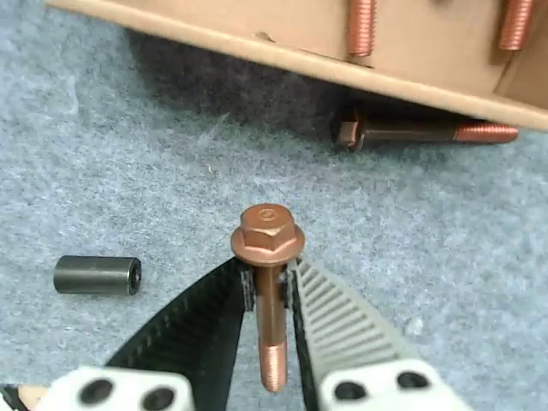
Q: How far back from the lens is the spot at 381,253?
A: 186 millimetres
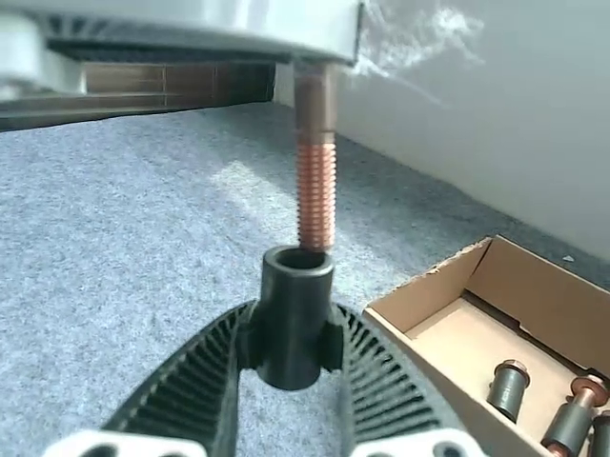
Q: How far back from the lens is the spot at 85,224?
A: 384 millimetres
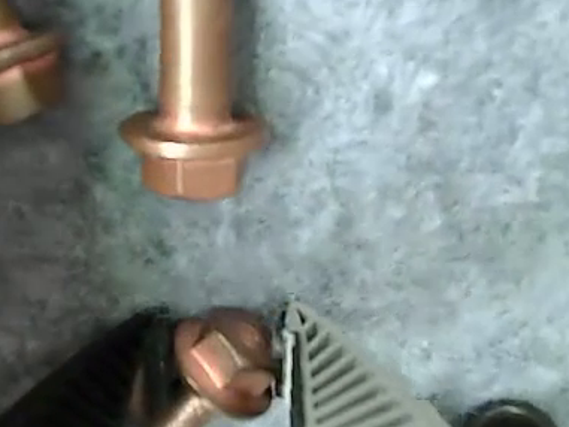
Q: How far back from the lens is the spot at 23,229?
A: 114 millimetres
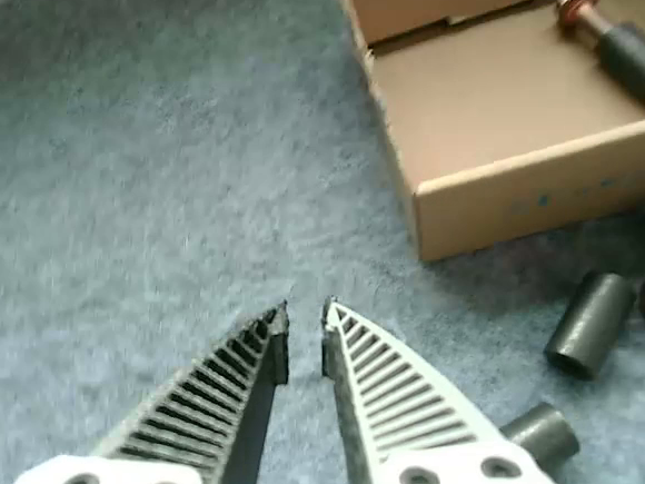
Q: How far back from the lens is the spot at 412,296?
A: 207 millimetres
